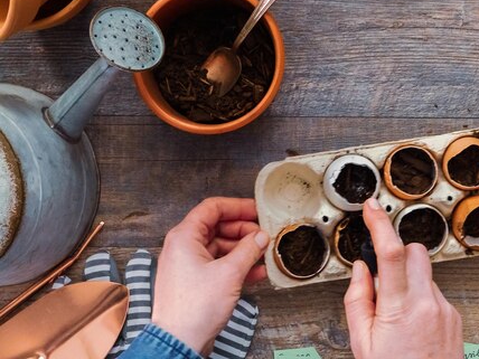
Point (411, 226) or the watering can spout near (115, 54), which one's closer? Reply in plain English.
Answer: Of the watering can spout near (115, 54) and point (411, 226), nearest the camera position is the watering can spout near (115, 54).
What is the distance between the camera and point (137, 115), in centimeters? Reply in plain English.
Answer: Point (137, 115) sits 76.7 centimeters from the camera.
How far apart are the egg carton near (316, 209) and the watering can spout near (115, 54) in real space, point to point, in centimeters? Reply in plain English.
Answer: The egg carton near (316, 209) and the watering can spout near (115, 54) are 20.2 centimeters apart.
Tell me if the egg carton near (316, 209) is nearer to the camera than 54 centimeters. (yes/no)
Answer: No.
